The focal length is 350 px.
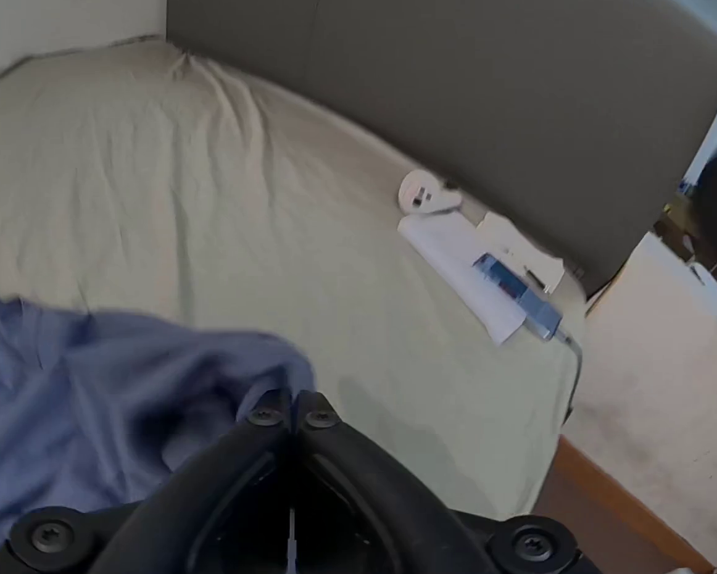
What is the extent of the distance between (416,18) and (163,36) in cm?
83.1

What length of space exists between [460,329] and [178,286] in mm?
273

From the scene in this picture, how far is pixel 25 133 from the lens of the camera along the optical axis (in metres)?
0.321

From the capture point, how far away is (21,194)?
0.260 meters

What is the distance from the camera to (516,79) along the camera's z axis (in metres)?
0.462

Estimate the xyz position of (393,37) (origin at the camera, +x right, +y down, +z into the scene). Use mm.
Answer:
(81, -443, 527)

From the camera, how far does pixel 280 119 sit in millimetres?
525

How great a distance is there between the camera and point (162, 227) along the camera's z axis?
1.010 feet

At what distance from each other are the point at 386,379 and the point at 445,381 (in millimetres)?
58

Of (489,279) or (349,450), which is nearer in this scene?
(349,450)

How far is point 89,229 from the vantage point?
0.274m

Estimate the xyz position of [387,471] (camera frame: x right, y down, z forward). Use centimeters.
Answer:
(0.8, 4.2, 7.4)

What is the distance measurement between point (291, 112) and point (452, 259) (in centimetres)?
38.8

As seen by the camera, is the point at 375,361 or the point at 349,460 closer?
the point at 349,460

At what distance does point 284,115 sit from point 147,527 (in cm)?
60.3

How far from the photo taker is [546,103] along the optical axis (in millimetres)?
457

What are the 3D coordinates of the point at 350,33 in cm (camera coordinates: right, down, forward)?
(0.2, -48.9, 56.3)

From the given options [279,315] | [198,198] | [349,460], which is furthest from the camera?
[198,198]

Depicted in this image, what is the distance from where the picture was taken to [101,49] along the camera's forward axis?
23.41 inches

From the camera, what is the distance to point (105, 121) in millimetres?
394

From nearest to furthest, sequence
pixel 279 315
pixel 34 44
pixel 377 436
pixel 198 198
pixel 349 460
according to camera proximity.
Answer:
pixel 349 460 → pixel 377 436 → pixel 279 315 → pixel 198 198 → pixel 34 44

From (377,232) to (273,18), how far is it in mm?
627
